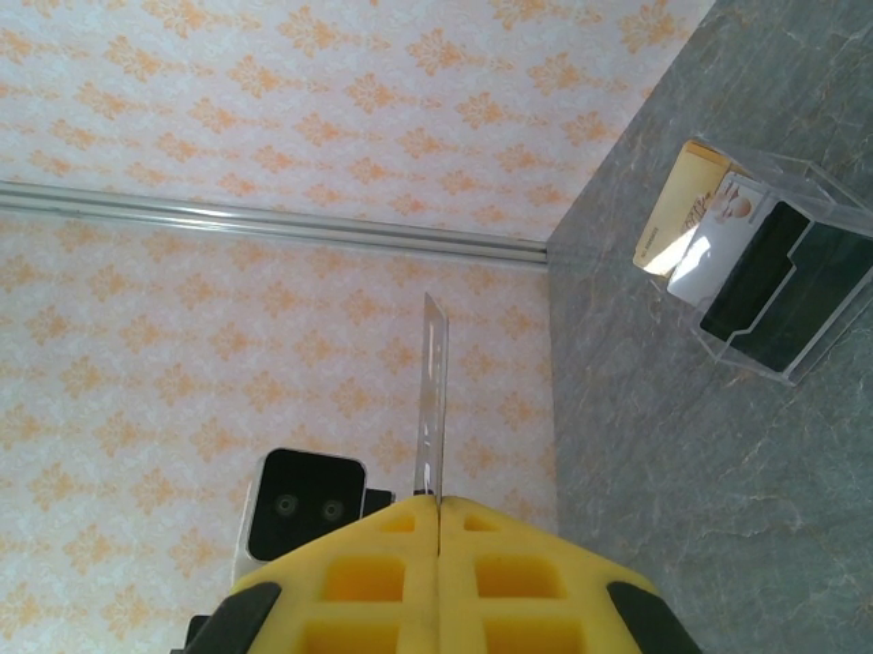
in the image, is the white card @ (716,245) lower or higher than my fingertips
higher
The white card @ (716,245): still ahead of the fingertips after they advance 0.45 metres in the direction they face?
no
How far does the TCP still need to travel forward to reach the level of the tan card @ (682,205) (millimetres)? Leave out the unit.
283
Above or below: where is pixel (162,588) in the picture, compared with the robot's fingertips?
below
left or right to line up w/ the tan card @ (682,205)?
right
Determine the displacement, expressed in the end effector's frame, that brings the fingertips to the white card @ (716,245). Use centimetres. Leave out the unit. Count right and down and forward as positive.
[17.1, 2.9, 25.0]
